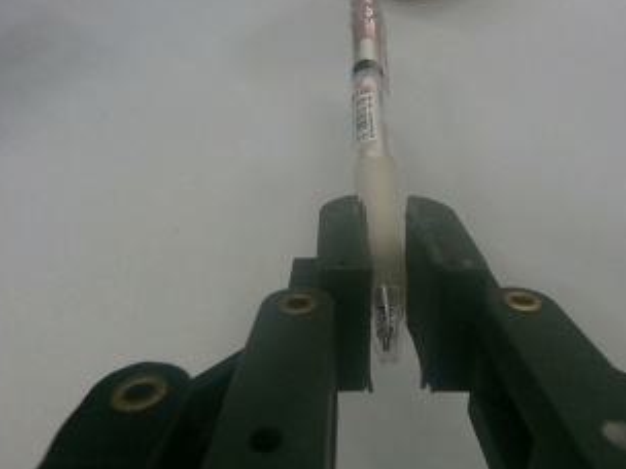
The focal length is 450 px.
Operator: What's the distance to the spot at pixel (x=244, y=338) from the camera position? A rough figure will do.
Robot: 15 centimetres
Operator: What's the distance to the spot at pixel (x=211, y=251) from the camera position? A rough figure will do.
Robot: 17 centimetres
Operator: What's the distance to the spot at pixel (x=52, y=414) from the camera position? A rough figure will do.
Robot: 15 centimetres
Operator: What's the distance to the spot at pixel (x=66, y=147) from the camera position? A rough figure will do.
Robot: 23 centimetres
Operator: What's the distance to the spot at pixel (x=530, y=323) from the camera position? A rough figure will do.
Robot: 7 centimetres
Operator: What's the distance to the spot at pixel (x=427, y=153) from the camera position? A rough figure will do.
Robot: 18 centimetres
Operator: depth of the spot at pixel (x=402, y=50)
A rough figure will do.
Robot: 23 centimetres
